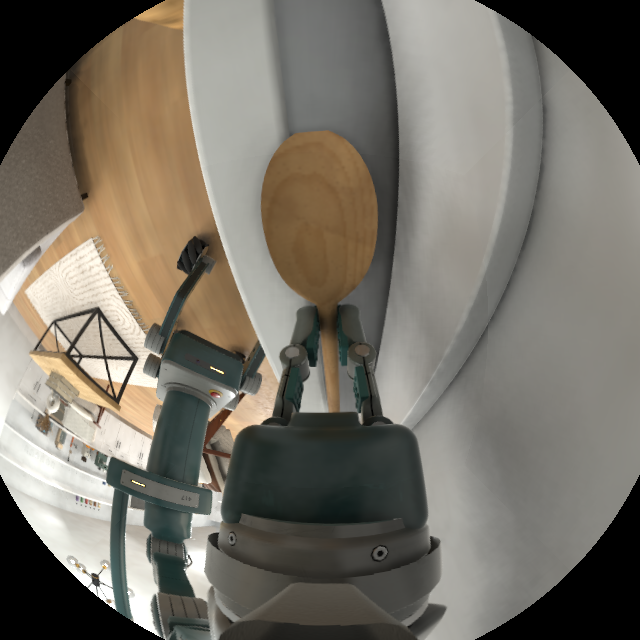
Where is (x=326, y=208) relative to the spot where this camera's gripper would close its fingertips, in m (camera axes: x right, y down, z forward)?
(-0.002, -0.051, -0.038)

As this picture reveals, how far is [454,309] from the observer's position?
0.216 ft

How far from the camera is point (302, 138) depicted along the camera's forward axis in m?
0.058

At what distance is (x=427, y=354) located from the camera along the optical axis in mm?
91

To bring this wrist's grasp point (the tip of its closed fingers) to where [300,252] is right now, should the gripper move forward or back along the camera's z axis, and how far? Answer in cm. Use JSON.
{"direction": "back", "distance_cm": 2.5}

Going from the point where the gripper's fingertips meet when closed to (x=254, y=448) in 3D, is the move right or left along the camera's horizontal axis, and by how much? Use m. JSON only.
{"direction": "left", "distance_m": 0.023}

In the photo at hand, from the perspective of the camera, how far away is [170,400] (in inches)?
20.52

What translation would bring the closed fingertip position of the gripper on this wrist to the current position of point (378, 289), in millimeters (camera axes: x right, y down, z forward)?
(39, -27, 35)

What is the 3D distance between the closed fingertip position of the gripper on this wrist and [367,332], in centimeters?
7.7

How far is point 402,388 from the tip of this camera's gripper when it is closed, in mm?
65

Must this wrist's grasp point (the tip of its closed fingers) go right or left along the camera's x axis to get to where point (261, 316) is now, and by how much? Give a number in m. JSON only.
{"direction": "left", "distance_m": 0.050}

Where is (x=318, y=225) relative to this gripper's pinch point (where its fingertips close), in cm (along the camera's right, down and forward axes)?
(-0.5, -4.6, -3.2)

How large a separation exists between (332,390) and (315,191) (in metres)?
0.150

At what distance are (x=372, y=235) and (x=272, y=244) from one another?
0.044 meters

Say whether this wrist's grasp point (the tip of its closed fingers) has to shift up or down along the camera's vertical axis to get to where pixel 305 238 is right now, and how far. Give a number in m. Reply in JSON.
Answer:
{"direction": "up", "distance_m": 0.041}

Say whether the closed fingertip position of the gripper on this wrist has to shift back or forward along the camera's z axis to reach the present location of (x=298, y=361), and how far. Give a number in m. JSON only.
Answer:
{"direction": "back", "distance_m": 0.028}

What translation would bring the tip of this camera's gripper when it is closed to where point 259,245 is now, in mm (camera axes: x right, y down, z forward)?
(-42, -50, 3)

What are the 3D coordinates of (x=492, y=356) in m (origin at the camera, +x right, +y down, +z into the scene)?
(0.065, 0.014, 0.062)

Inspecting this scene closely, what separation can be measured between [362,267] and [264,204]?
2.08 inches

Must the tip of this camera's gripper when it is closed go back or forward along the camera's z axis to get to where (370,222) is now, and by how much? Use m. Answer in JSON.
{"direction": "back", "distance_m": 0.037}
